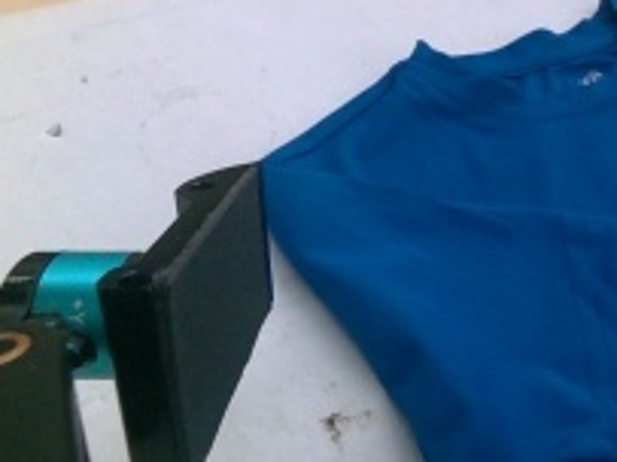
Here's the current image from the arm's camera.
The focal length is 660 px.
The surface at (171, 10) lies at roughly 31.9 cm from the camera.
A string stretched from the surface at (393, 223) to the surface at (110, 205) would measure 9.4 cm.
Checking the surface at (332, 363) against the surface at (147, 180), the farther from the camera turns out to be the surface at (147, 180).
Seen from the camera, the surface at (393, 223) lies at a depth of 22.0 cm.
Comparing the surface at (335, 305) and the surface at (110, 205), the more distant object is the surface at (110, 205).
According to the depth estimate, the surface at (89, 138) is 25.5 cm from the camera.
